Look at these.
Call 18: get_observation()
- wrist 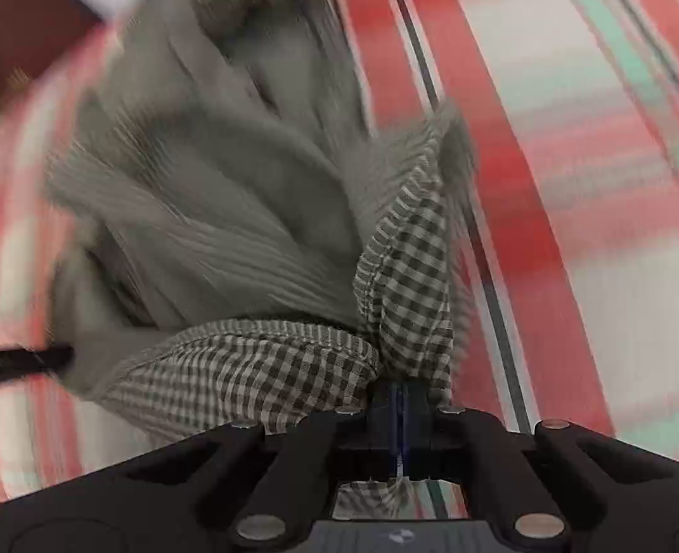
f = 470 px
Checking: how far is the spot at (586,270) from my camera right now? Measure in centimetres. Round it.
21
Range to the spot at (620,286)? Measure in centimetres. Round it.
20
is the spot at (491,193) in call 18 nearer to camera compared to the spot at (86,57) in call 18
yes
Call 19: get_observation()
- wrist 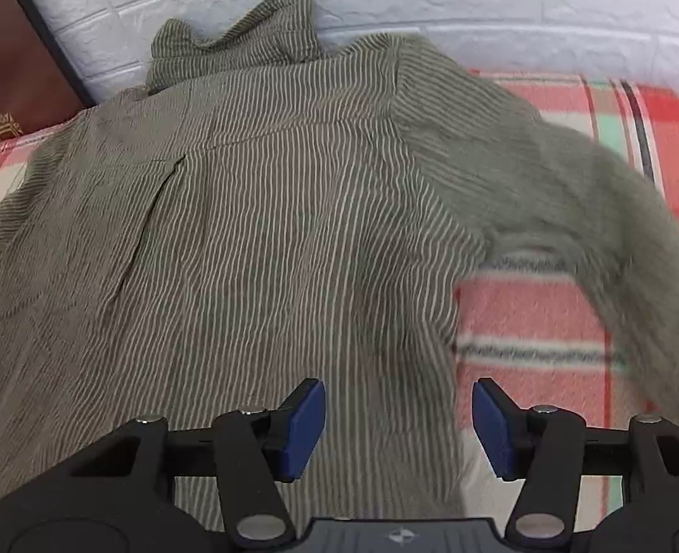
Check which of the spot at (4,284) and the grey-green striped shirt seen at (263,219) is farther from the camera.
spot at (4,284)
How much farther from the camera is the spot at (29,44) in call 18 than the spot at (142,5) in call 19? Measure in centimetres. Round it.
16
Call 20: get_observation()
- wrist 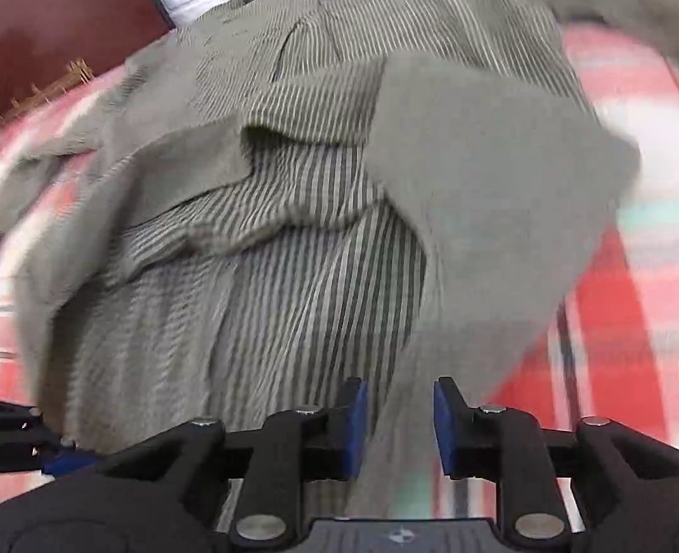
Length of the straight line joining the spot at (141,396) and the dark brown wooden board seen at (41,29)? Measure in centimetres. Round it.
60
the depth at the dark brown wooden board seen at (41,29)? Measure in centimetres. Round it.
52
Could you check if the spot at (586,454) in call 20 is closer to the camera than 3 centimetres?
no
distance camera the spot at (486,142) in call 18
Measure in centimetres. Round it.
25
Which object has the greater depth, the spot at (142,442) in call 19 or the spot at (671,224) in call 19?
spot at (671,224) in call 19
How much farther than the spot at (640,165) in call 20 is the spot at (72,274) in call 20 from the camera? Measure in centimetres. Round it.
7
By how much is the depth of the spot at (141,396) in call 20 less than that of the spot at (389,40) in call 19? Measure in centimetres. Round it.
7
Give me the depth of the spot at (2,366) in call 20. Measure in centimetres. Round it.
34
